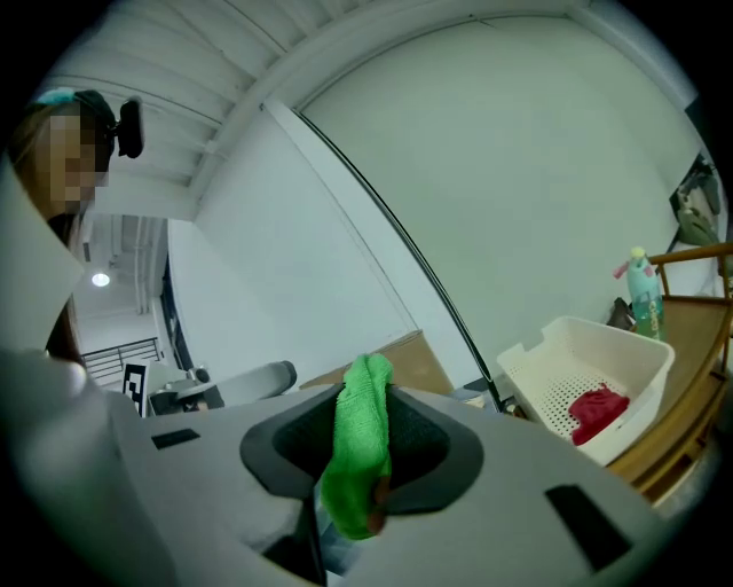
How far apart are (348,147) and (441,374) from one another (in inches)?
43.43

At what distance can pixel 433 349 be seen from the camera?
0.48 metres

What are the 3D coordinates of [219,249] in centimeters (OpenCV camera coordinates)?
(-102.6, -32.7, 95.8)

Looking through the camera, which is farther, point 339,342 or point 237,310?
point 237,310

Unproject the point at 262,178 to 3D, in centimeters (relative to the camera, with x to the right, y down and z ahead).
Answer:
(-57.8, -65.3, 75.8)

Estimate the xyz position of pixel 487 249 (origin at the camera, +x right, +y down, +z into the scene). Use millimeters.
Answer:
(461, -182, 577)

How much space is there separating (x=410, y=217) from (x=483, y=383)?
645 millimetres

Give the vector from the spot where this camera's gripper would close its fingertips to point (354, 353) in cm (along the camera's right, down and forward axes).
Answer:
(-4.1, 15.5, 50.4)

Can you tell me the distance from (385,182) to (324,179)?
28.0 cm

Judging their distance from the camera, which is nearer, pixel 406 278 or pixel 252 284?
pixel 406 278

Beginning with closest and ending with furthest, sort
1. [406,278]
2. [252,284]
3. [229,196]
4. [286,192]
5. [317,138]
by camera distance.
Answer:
1. [406,278]
2. [317,138]
3. [286,192]
4. [252,284]
5. [229,196]

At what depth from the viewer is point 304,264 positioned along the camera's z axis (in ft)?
2.20

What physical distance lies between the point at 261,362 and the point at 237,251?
0.66m

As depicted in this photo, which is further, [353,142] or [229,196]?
[229,196]

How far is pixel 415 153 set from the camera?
24.98 inches

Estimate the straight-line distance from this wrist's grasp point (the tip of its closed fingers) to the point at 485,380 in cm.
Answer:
45.9

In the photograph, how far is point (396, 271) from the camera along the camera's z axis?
0.51 meters

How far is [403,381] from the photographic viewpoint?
1.670ft

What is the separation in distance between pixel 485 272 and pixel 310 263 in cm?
68.0

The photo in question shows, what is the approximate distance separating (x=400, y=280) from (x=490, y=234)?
1.414ft

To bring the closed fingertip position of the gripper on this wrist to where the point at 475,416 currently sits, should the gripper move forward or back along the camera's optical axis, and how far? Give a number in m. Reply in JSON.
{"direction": "back", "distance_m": 0.047}

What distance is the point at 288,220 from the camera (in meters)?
0.69

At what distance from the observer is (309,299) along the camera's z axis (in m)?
0.67

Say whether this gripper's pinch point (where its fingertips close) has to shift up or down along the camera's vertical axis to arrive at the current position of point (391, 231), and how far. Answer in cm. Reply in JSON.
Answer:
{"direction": "up", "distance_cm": 25.2}

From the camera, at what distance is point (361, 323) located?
593 millimetres

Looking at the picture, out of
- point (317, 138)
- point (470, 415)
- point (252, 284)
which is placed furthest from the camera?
point (252, 284)

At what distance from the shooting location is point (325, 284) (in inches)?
25.05
